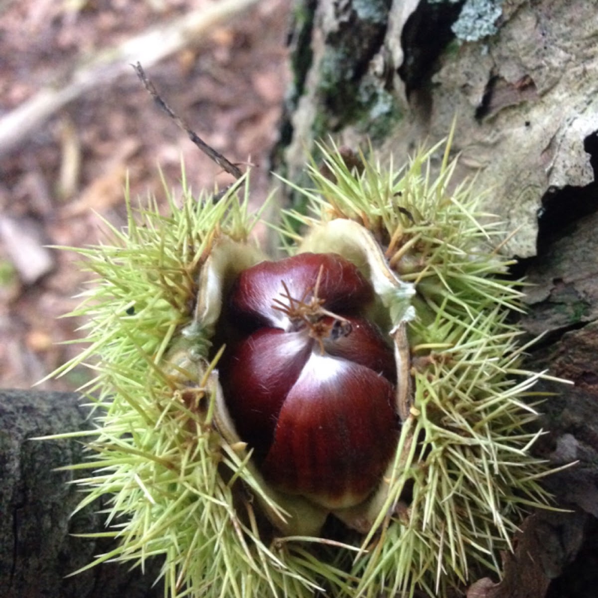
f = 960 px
(1) What's the camera depth reading for the bare twig at column 185, row 126?
A: 0.113 metres
B: 0.172 metres
Solution: B: 0.172 metres
(2) Is the distance from the camera to the point at column 175, row 506 smaller than the distance from the camera to the point at column 557, row 115?
A: No
B: Yes
Solution: B: Yes
(3) What's the depth of the point at column 315, row 397 in this frame?
A: 0.156 metres
B: 0.317 metres
Solution: A: 0.156 metres
(4) depth of the point at column 573, row 16
A: 0.106 metres
B: 0.171 metres
C: 0.277 metres
Solution: B: 0.171 metres
(5) So how far is the point at column 573, row 16 from the bare twig at column 185, row 126?
A: 0.072 metres
B: 0.105 metres
Solution: A: 0.072 metres
